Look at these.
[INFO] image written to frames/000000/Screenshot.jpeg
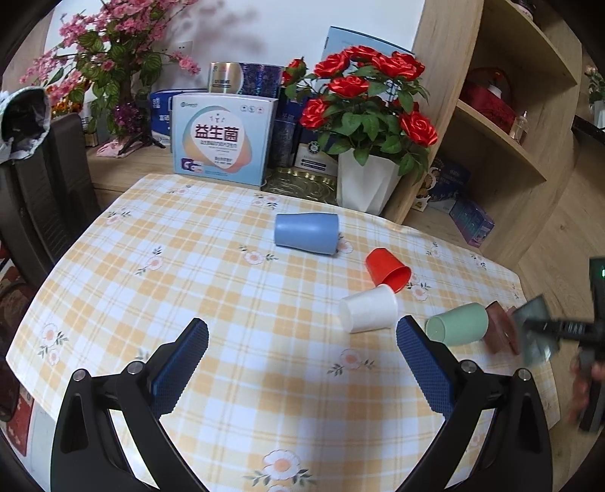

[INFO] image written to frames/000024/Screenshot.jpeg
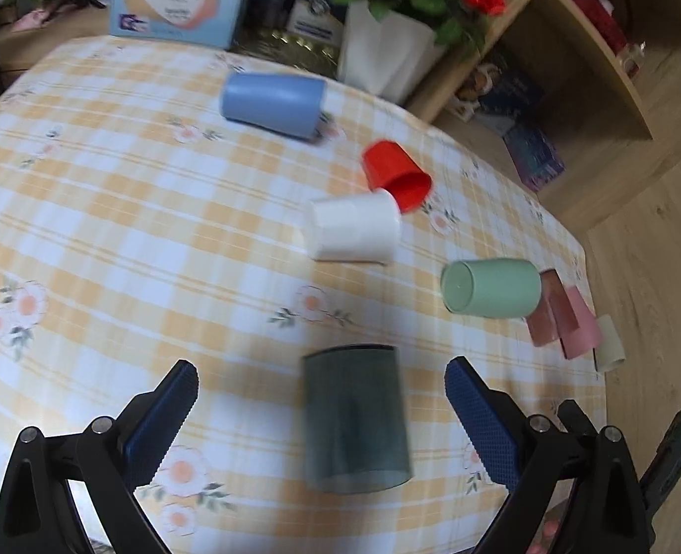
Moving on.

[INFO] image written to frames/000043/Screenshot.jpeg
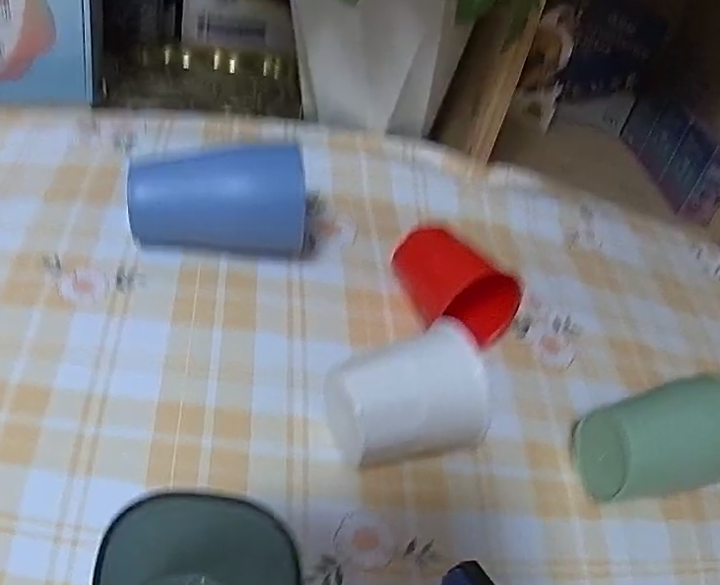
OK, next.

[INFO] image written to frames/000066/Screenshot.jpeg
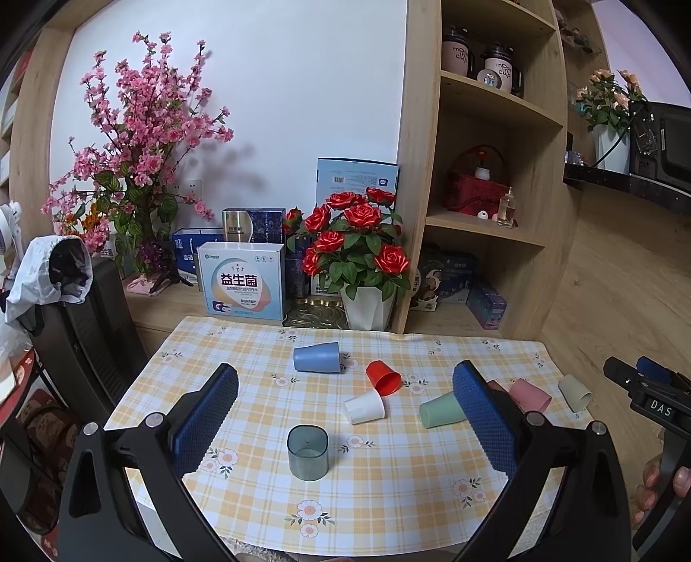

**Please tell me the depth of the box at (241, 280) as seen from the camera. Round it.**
78 centimetres

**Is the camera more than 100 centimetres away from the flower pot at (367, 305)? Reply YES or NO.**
NO

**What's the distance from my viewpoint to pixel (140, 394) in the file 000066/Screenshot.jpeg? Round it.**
45 centimetres

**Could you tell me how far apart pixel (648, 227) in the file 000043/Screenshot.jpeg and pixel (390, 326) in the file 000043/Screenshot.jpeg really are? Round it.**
39 centimetres

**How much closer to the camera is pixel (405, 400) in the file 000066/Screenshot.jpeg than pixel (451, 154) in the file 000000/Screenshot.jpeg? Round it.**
15 centimetres

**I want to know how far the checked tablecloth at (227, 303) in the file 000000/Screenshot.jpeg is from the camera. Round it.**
31 centimetres

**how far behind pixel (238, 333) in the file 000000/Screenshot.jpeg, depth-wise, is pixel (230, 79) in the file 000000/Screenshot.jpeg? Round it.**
22 centimetres

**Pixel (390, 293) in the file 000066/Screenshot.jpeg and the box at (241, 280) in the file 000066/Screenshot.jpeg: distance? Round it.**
45 centimetres

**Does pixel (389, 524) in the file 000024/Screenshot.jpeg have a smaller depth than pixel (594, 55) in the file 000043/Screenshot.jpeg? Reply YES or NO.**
YES

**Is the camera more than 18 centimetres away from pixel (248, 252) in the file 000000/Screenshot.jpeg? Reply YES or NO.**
YES

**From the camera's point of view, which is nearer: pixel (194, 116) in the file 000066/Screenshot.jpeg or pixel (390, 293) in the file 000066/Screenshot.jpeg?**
Pixel (390, 293) in the file 000066/Screenshot.jpeg

